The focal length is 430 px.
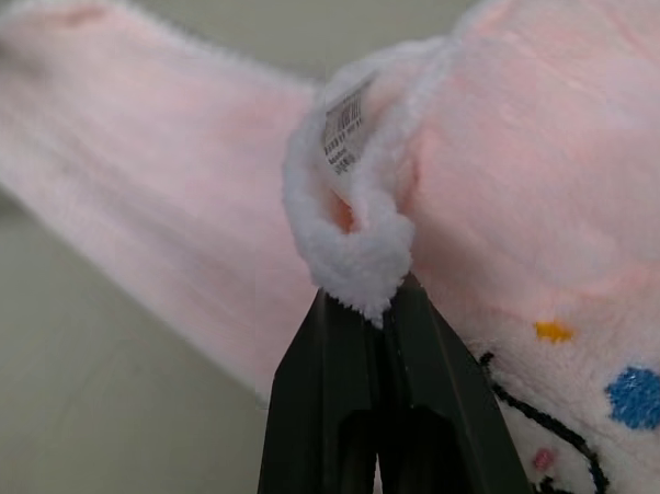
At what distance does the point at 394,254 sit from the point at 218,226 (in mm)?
103

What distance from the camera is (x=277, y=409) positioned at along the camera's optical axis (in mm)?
61

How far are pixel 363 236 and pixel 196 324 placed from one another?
0.095 m

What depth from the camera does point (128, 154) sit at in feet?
0.611

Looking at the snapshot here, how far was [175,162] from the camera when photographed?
17.9cm

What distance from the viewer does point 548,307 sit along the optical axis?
0.297ft

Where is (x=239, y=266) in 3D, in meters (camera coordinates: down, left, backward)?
(0.007, 0.031, -0.149)

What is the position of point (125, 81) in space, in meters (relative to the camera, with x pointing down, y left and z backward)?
(-0.083, 0.102, -0.213)

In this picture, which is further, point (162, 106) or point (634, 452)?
point (162, 106)

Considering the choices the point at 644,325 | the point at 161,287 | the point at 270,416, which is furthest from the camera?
the point at 161,287

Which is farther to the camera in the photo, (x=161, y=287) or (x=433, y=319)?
(x=161, y=287)

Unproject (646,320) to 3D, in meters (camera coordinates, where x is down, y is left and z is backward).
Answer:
(0.015, -0.063, -0.087)

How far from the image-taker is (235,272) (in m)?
0.148

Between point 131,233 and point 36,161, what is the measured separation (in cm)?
7.3

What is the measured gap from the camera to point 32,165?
194 millimetres

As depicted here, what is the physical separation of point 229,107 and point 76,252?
0.294ft

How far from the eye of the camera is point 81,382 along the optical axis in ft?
0.487

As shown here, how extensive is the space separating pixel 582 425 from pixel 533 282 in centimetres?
2.9

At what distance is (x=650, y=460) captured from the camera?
0.077 meters

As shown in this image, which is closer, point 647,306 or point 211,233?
point 647,306

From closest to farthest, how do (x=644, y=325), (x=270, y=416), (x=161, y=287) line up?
(x=270, y=416)
(x=644, y=325)
(x=161, y=287)

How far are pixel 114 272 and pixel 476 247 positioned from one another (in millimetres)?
136

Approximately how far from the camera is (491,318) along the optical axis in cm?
9.2
